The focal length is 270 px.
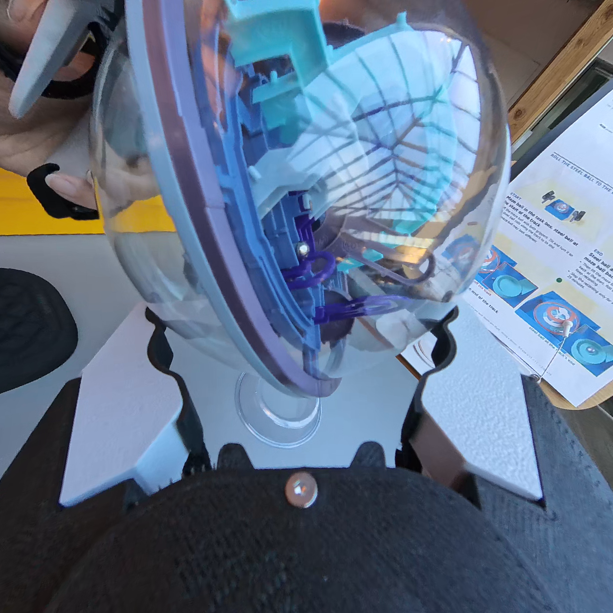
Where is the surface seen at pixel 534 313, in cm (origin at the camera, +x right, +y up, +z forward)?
(33.5, -1.0, 39.8)

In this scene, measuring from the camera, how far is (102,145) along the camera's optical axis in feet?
0.250

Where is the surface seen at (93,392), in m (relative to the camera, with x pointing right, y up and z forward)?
(-0.058, -0.023, 0.074)

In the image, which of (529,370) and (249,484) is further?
(529,370)

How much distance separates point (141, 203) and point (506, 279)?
0.487 metres

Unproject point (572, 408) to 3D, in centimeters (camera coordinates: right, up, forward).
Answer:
(37.3, -14.3, 38.2)

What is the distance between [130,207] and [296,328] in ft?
0.190

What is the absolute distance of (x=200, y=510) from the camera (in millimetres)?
48

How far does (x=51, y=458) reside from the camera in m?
0.059

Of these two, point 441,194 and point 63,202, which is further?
point 63,202

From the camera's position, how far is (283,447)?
29.1cm

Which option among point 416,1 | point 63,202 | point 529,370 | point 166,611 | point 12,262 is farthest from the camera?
point 529,370

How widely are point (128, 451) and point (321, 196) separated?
0.078 meters

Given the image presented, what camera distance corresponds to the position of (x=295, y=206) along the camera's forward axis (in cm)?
7.5

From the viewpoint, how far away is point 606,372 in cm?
36.8

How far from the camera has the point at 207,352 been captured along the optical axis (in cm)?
10.2

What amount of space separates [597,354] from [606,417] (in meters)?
4.296

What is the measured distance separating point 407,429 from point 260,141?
0.086 m

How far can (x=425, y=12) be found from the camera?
0.230 ft

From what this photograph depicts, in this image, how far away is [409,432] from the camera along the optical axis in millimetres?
76

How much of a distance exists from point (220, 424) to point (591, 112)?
0.654m

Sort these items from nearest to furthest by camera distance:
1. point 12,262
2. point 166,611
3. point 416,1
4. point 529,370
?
point 166,611 → point 416,1 → point 12,262 → point 529,370

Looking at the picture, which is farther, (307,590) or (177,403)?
(177,403)
